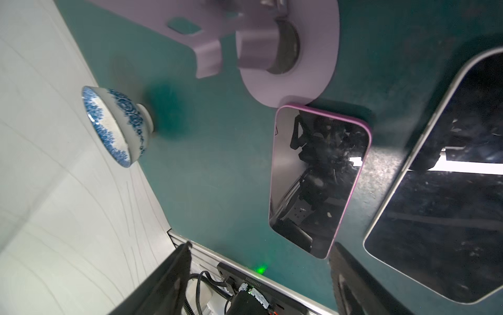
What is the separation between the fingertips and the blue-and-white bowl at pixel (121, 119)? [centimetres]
24.9 centimeters
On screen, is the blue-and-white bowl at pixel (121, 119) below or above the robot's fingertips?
above
